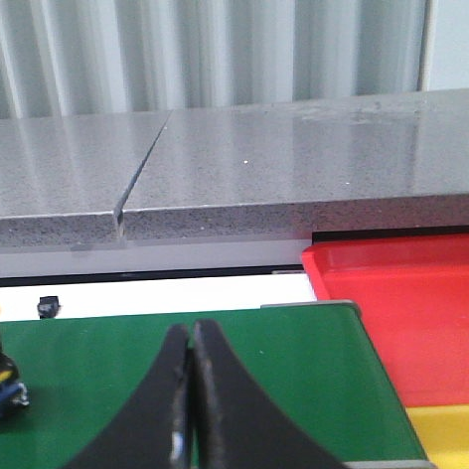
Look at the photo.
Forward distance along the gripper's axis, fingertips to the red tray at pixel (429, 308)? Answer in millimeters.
315 mm
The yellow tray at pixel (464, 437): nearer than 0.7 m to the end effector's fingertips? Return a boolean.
true
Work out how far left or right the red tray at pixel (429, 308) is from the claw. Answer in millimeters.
232 mm to the right
